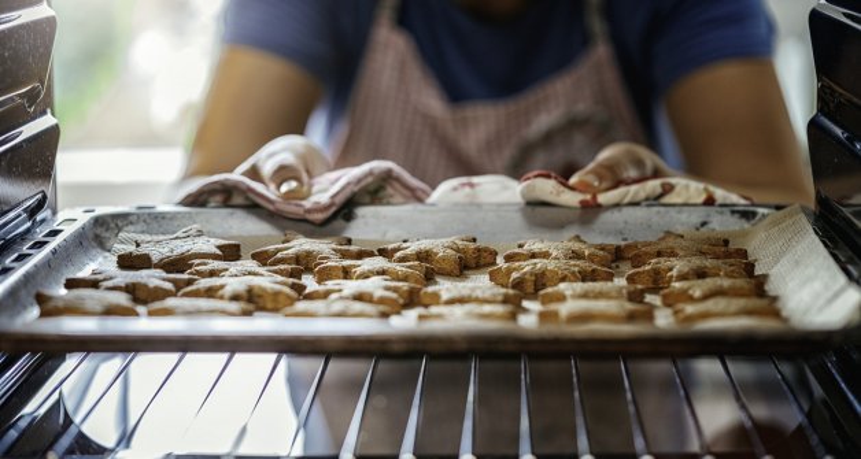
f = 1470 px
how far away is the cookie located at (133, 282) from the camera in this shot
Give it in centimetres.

Seen from the camera, the cookie located at (133, 282) lies at a depth of 78.6 cm.

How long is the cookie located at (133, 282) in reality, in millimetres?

Based on the photo, the length of the cookie located at (133, 282) is estimated at 70 mm.

